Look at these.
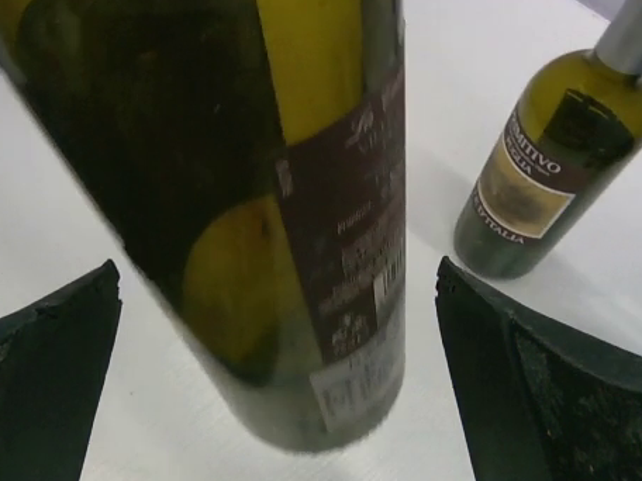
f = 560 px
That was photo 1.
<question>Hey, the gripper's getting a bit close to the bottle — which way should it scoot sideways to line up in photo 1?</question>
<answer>right</answer>
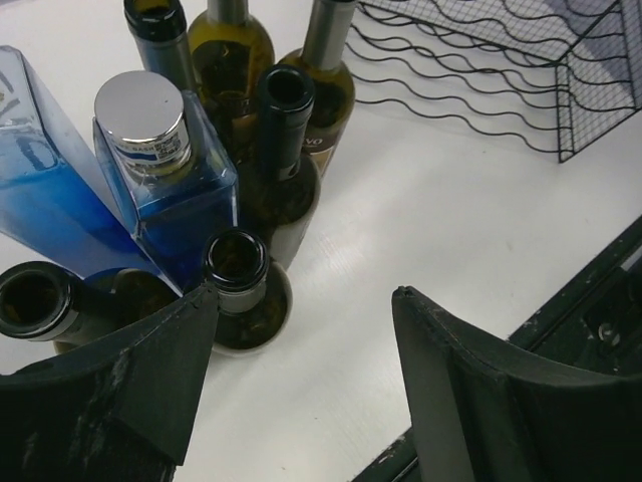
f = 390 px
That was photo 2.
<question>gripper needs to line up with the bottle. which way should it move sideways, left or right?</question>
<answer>left</answer>
